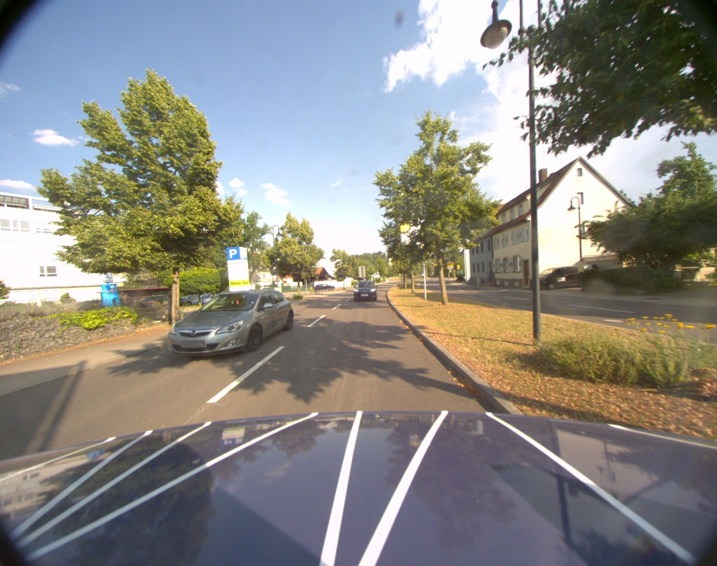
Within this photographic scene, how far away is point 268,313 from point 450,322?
615 cm

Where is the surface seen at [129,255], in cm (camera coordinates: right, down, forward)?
(-694, -91, 757)

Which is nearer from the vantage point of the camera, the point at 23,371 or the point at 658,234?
the point at 23,371

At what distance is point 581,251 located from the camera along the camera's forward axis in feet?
77.5

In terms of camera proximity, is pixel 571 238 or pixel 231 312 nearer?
pixel 231 312

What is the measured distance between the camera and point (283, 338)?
25.7ft

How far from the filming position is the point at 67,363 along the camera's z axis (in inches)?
232

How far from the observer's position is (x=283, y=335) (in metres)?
8.43

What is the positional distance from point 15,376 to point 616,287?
2552 centimetres

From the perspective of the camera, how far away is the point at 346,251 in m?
48.8

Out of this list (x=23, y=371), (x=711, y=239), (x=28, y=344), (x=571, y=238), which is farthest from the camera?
(x=571, y=238)

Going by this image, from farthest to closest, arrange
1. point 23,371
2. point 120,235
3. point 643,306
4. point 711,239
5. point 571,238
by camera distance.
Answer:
point 571,238
point 711,239
point 643,306
point 120,235
point 23,371

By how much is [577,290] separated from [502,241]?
11.5 m

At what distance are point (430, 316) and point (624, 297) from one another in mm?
12794

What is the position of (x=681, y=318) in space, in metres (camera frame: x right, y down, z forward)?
(10.82, 1.11, 8.48)

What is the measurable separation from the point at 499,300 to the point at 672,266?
35.5 ft

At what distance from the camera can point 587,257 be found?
23.2 m

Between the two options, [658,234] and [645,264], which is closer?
[658,234]

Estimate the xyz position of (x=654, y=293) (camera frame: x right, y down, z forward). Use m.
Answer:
(16.68, 0.46, 14.26)

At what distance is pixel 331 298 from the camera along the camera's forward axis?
86.3ft

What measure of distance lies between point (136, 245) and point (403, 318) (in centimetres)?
972

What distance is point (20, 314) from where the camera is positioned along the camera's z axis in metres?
12.1

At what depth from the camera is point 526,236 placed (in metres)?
25.6
